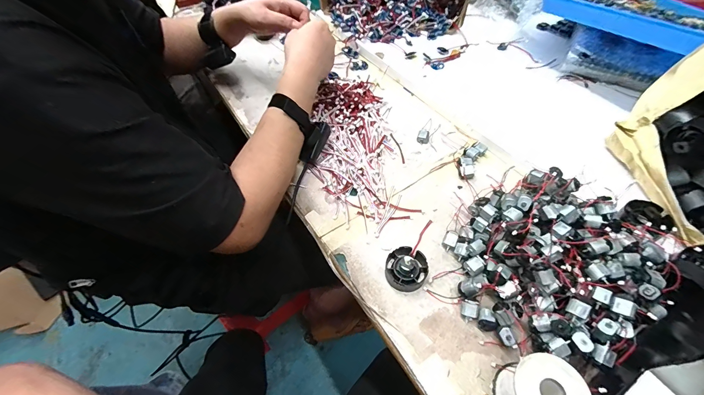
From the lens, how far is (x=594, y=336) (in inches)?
13.03

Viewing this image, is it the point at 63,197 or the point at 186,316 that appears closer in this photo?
the point at 63,197

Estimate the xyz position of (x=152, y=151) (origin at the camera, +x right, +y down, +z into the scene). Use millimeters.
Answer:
(-210, -49, 332)

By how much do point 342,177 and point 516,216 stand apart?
0.259 m

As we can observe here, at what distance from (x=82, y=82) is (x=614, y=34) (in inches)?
32.69

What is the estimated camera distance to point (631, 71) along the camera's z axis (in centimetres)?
56.9

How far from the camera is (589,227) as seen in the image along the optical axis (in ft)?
1.221

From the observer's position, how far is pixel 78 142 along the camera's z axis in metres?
0.274

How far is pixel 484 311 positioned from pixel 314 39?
44.5 centimetres

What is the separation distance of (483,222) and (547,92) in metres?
0.359

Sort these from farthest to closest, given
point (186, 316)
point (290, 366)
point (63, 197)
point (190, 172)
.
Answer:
point (186, 316) > point (290, 366) > point (190, 172) > point (63, 197)

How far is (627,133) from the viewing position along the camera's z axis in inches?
17.63

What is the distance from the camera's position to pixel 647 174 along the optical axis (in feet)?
1.391

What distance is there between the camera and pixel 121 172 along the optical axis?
311 millimetres

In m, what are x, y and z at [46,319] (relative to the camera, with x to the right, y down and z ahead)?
(-1.066, 0.425, 1.100)

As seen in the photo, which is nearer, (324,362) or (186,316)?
(324,362)

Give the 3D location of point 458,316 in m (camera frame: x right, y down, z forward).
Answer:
(0.130, 0.145, 0.385)

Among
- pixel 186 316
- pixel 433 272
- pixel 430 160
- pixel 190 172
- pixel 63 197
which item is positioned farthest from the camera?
pixel 186 316

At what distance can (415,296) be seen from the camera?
40.2 cm

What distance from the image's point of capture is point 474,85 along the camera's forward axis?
2.073 ft

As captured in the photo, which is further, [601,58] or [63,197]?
[601,58]

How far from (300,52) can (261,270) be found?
0.407 metres

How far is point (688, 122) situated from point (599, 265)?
225 millimetres
